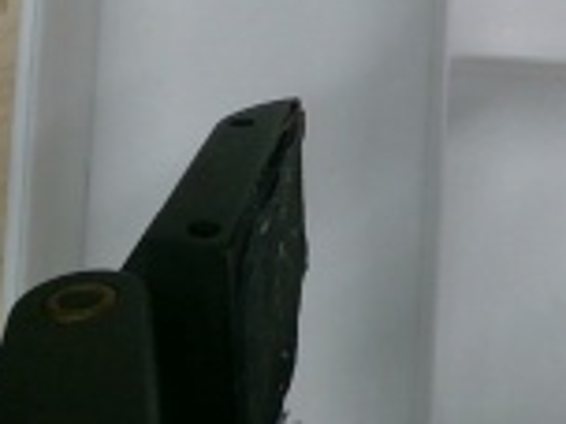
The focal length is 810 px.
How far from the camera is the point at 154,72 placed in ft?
0.588

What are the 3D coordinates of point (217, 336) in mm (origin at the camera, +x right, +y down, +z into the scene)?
(-6, 11, 79)

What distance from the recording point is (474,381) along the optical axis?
0.175m

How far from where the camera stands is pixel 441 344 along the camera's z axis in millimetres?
176

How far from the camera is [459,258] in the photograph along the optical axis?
0.174 meters

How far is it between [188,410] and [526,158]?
112mm

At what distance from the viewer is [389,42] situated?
0.567 ft

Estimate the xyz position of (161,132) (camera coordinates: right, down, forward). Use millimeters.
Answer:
(-25, -18, 180)

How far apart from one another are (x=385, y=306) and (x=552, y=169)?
47 mm

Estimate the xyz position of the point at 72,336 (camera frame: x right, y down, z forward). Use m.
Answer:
(-0.017, 0.010, 0.070)

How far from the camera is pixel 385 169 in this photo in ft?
0.574

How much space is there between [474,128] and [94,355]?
0.399 ft

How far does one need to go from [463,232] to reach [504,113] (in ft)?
0.090

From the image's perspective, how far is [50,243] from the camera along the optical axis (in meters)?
0.166

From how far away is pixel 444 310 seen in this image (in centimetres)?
17.5

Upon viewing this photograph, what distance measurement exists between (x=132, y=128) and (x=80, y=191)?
17mm

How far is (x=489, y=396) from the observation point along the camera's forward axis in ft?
0.575

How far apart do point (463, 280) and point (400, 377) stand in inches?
0.98
